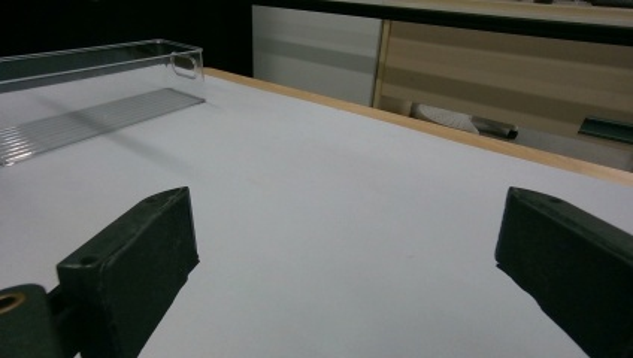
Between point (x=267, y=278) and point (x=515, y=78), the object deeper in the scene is point (x=515, y=78).
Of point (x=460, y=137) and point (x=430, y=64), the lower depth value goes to point (x=460, y=137).
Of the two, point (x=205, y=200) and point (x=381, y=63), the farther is point (x=381, y=63).
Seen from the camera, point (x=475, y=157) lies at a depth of 360 mm.
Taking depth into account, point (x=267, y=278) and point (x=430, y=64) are 1392 mm apart.
